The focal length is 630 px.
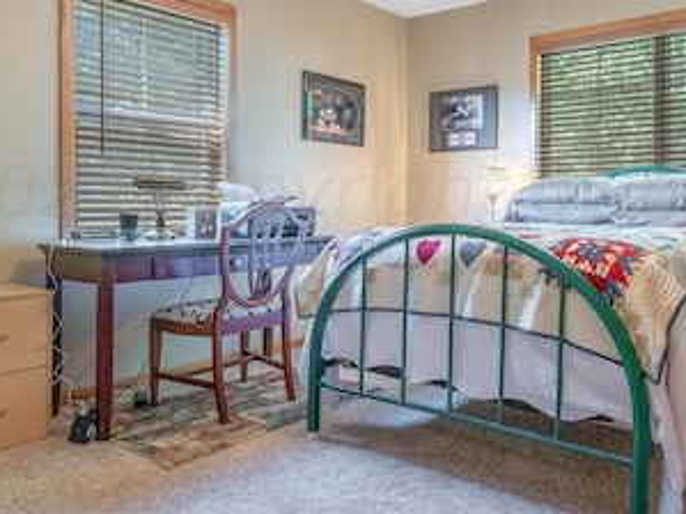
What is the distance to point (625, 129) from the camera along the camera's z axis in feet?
12.1

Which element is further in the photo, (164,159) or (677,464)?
(164,159)

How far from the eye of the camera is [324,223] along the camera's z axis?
434cm

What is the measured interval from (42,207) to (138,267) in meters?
0.74

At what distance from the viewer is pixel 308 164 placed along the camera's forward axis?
4.21 meters

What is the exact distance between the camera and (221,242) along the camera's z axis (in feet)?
9.32

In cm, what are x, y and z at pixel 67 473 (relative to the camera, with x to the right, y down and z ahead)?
(-90, 72, 248)

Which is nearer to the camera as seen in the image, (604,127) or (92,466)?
(92,466)

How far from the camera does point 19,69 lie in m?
3.06

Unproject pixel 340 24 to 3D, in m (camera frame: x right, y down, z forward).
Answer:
(0.01, -1.62, 4.32)

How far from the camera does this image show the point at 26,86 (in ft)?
10.1

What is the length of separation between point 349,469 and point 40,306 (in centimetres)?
139

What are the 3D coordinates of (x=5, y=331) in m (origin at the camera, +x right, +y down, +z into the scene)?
(-1.22, 0.26, 2.72)

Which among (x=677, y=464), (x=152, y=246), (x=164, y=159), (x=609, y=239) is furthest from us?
(x=164, y=159)

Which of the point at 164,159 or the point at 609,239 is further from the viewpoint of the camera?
the point at 164,159

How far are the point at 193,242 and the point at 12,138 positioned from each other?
891mm

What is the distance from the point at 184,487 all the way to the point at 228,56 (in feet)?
7.87

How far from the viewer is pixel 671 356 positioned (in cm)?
164

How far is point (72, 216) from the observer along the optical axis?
327cm

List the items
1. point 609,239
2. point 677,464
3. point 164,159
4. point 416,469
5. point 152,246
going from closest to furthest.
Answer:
point 677,464 → point 609,239 → point 416,469 → point 152,246 → point 164,159

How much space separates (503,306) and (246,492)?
103 centimetres

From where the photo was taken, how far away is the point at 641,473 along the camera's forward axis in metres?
1.64

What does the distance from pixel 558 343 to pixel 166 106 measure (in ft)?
8.39
